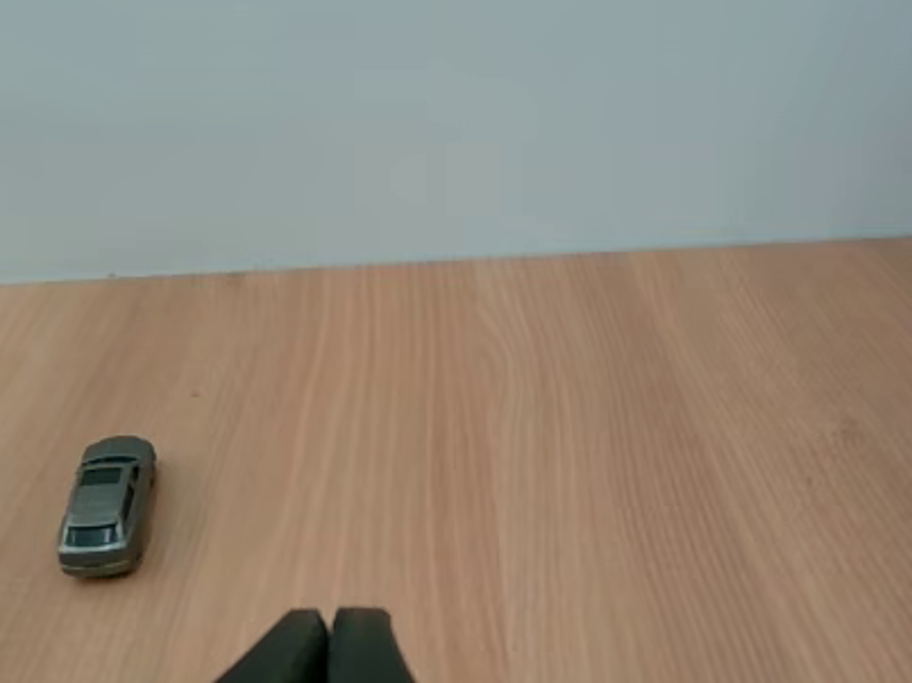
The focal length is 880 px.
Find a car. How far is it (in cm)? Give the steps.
Position in the image: (107, 507)
Edge pixels: (68, 501), (149, 513)
Size in pixels = sqrt((149 - 68)^2 + (513 - 501)^2) = 82 px
Physical size: about 2.8 cm
Depth = focal length * physical size / size in pixels = 880 * 2.8 / 82 = 30.0 cm
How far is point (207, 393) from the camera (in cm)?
39.3
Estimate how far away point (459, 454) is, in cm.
34.9
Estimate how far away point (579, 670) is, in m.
0.26
